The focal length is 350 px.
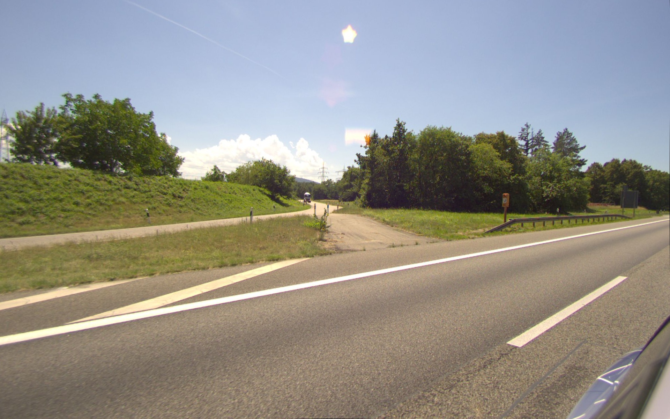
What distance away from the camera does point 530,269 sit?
8113 mm

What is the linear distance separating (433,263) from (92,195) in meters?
24.4

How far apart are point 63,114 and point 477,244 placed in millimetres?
34023

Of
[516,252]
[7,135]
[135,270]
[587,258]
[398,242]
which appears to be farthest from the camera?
[7,135]

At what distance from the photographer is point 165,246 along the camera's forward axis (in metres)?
11.4

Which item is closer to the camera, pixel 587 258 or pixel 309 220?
pixel 587 258

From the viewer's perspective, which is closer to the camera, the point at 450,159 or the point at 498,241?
the point at 498,241

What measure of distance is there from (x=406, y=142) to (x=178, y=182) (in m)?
26.4

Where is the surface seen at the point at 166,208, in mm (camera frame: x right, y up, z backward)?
(-13134, -227, -27705)

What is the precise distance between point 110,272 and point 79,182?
22009 mm

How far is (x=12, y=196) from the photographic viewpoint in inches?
780

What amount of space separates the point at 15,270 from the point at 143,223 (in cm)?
1372

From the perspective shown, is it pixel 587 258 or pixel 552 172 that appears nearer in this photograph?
pixel 587 258

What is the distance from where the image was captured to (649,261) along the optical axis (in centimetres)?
938

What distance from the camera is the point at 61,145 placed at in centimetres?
2784

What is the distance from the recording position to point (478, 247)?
12.3 m

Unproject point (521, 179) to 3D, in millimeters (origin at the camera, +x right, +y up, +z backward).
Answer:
(23299, 3012, -42147)

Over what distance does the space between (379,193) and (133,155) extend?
27.3 m

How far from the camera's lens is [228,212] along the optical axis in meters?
32.8

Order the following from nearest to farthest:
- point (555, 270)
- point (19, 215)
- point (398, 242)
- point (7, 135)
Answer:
point (555, 270) → point (398, 242) → point (19, 215) → point (7, 135)

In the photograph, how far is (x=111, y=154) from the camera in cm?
3080

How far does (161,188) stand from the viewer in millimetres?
30606

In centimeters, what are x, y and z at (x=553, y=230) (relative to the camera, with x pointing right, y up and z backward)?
(1309, -143, -2038)
